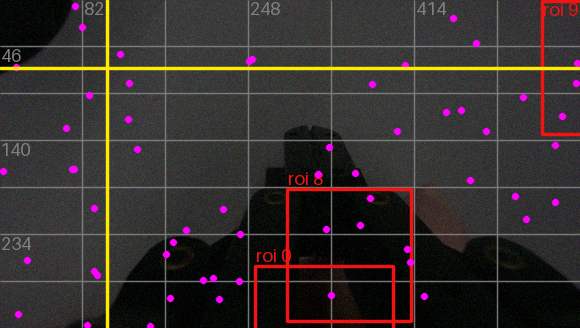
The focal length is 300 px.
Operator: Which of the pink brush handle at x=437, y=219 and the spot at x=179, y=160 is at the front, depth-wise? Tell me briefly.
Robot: The pink brush handle at x=437, y=219 is closer.
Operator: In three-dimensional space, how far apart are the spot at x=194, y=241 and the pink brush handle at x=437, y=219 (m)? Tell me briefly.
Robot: About 0.069 m.
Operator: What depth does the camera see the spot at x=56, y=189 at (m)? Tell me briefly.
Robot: Approximately 0.123 m.
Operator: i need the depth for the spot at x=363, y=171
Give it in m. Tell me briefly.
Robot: Looks like 0.118 m.
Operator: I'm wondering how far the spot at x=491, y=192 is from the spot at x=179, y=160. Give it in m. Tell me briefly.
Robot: That's roughly 0.124 m.
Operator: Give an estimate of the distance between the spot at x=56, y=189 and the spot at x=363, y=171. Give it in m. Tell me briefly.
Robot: Straight line: 0.127 m.
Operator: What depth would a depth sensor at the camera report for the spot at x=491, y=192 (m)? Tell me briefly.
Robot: Roughly 0.113 m from the viewpoint.
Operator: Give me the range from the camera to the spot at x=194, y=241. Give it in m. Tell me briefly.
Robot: The depth is 0.064 m.
